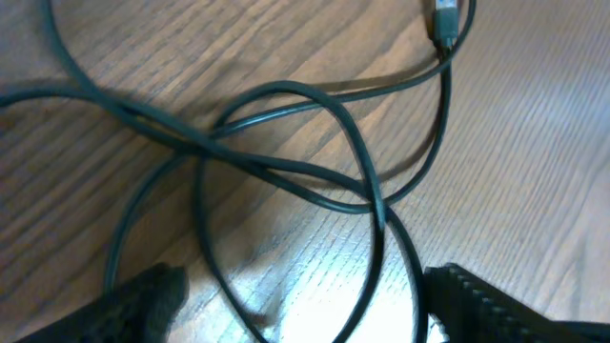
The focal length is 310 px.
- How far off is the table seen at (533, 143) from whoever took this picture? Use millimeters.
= 217
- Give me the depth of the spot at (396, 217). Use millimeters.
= 172
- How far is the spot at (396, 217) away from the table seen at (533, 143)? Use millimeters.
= 128
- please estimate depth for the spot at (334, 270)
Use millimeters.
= 158
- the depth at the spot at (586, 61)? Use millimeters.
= 247
